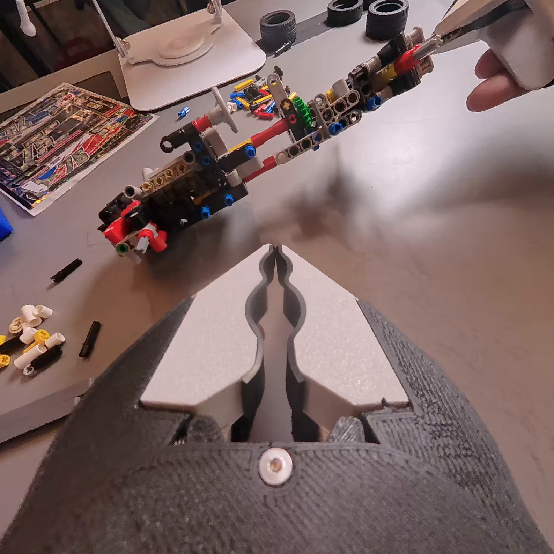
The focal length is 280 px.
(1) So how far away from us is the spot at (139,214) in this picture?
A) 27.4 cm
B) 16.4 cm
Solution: B)
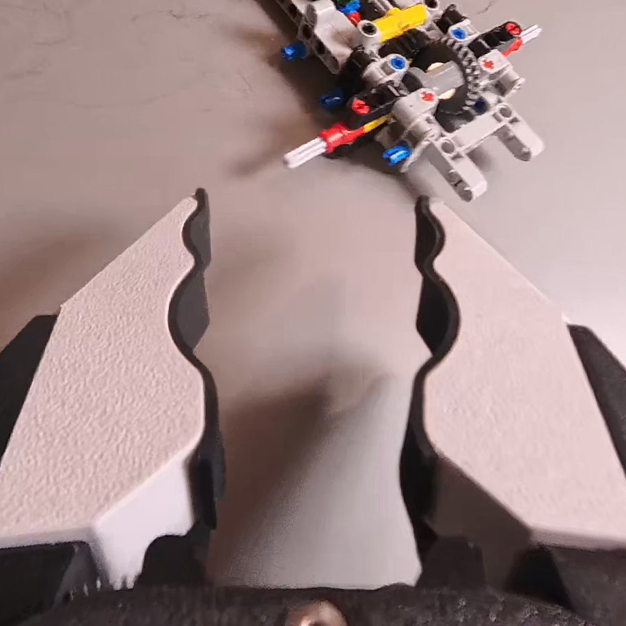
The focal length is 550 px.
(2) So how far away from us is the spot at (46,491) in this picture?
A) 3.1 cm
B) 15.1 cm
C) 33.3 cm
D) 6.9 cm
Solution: D)
